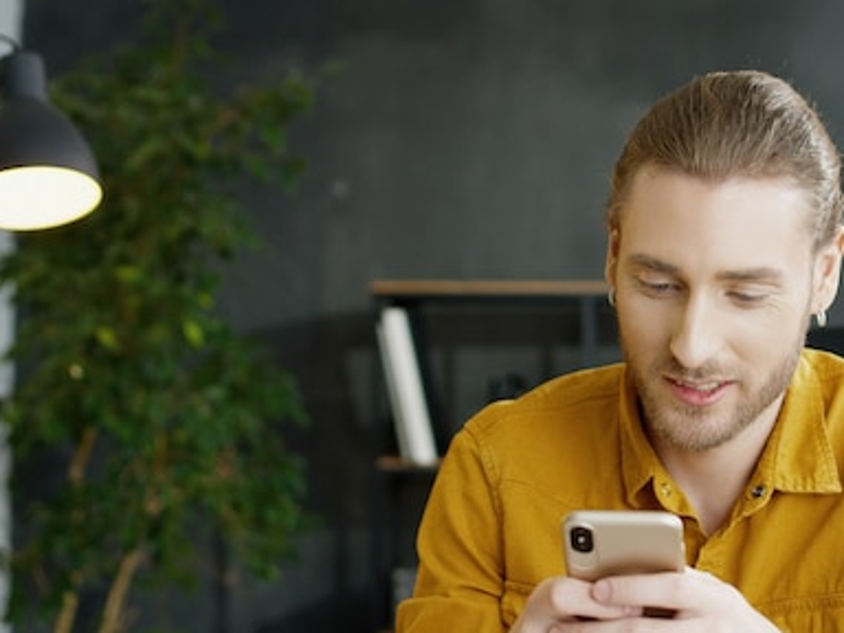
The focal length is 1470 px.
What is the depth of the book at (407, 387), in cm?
340.4
